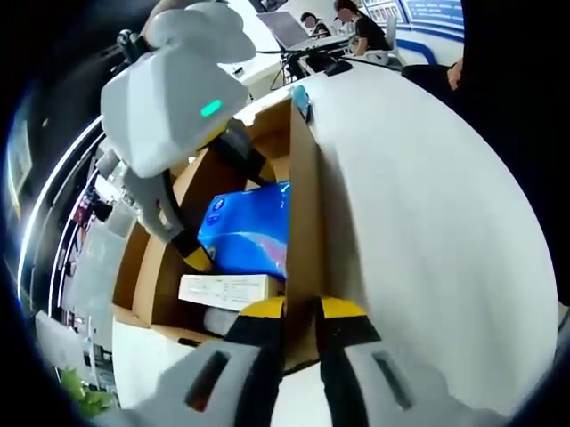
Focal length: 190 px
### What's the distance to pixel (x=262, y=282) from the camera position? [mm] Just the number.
126

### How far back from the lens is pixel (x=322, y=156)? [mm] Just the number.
270

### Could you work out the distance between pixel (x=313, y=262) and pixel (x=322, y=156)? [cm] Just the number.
17.9

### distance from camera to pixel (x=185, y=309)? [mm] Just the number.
171

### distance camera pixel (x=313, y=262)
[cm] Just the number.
14.7

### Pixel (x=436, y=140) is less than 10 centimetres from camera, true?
No

